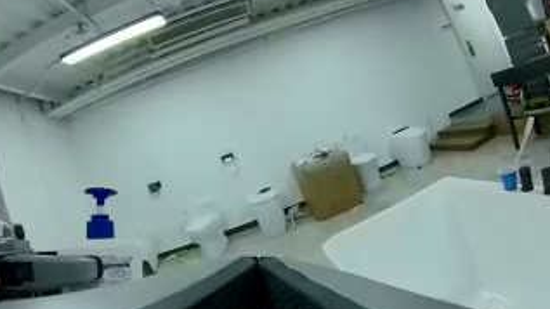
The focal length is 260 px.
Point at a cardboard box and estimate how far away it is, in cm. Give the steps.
Position in the image: (328, 181)
Edge pixels: (303, 193), (354, 173)
Span in pixels = sqrt((354 - 303)**2 + (193 - 173)**2) = 55 px
Real span ~ 64.1 cm
Depth = focal length * real span / span in pixels = 260 * 64.1 / 55 = 303.0 cm
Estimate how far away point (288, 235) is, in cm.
282.9
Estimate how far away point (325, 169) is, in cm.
288.5
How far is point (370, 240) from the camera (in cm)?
105.1
